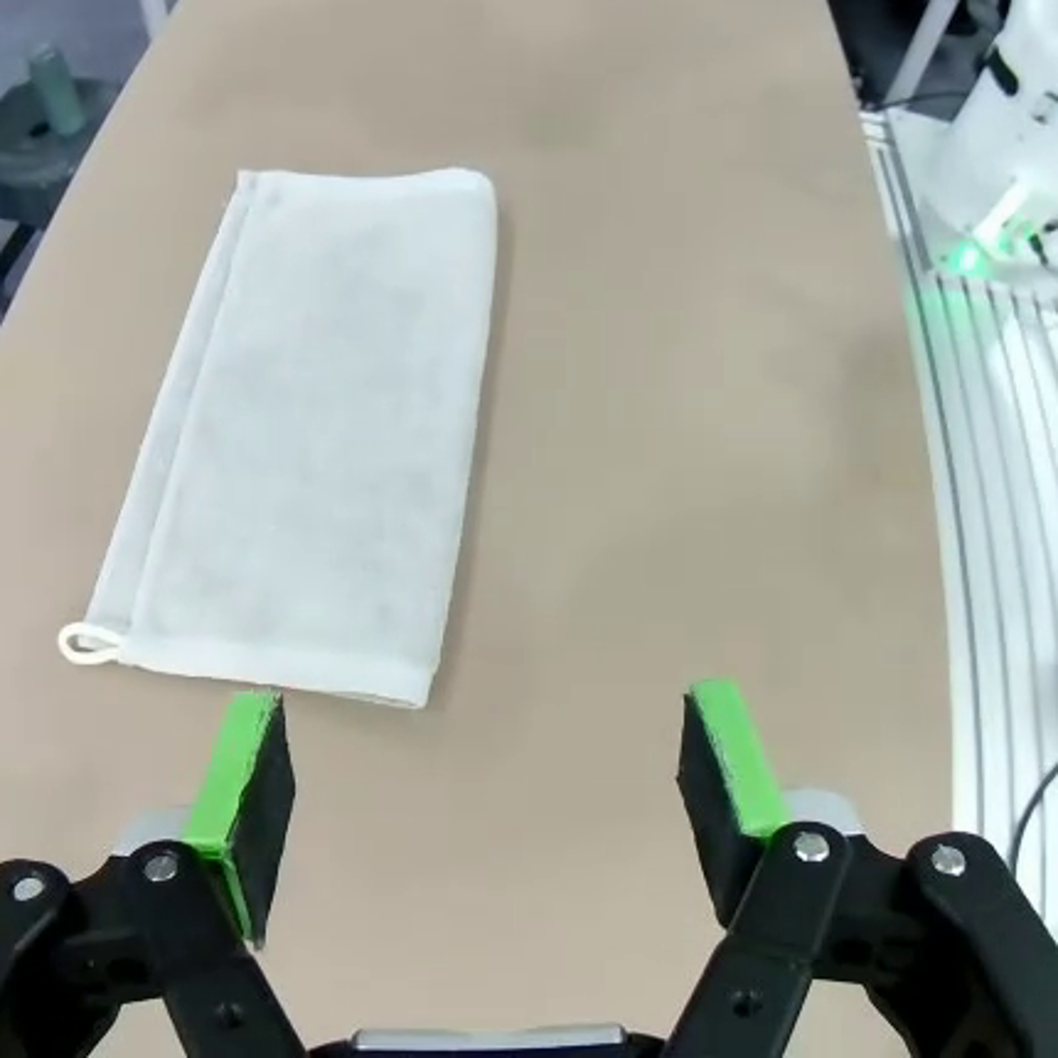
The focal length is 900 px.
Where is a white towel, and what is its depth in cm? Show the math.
Location: (313, 453)
Endpoints: (157, 401), (476, 444)
Apparent size = √((476 - 157)² + (444 - 401)²) = 322 px
Physical size ≈ 19.0 cm
Depth = focal length · physical size / apparent size = 900 · 19.0 / 322 = 53.1 cm
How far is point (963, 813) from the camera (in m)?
0.543
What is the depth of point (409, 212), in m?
0.574
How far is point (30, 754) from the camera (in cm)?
40.6
